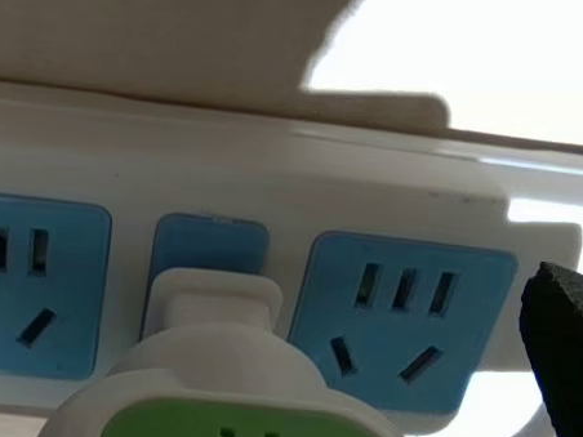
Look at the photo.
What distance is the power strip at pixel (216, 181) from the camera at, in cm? Its depth is about 12.8 centimetres.
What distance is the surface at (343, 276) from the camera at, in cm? Its depth is about 13.7 centimetres.
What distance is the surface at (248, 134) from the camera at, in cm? Its depth is about 13.7 centimetres.
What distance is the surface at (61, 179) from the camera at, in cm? Its depth is about 12.4 centimetres.
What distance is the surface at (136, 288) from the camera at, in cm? Its depth is about 13.2 centimetres.
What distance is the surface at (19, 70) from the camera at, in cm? Its depth is about 13.5 centimetres.
